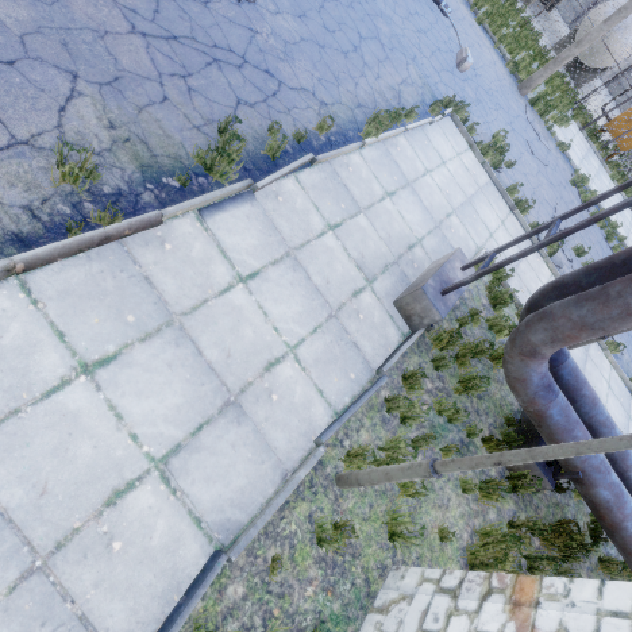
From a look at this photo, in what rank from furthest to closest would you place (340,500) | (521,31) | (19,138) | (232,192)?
1. (521,31)
2. (232,192)
3. (340,500)
4. (19,138)

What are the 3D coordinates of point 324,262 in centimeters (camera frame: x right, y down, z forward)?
(12, -76, 611)

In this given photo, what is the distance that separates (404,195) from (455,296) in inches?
99.0

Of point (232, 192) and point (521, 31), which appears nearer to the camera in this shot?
point (232, 192)

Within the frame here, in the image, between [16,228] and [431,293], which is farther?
[431,293]

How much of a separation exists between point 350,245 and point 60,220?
394cm

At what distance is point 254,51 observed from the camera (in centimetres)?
693

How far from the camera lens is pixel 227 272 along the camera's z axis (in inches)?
196

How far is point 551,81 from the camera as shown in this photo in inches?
848

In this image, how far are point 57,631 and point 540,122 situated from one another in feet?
67.1

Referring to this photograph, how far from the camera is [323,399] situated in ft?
17.0

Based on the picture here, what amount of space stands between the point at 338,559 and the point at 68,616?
252 centimetres

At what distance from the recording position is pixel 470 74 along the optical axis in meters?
14.0

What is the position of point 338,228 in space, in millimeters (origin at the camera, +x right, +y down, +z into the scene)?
(333, -1332, 6585)

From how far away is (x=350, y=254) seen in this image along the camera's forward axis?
6523 mm

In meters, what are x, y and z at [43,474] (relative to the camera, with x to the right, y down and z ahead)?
(-2.05, 1.19, 3.20)

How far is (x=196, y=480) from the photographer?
3.85 metres

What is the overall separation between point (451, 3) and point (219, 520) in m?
18.8

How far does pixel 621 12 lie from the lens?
48.1ft

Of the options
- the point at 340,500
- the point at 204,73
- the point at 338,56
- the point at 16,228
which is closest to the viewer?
the point at 16,228

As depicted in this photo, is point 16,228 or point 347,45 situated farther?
point 347,45

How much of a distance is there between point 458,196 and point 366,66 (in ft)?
11.3

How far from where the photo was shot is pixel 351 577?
4.53 metres
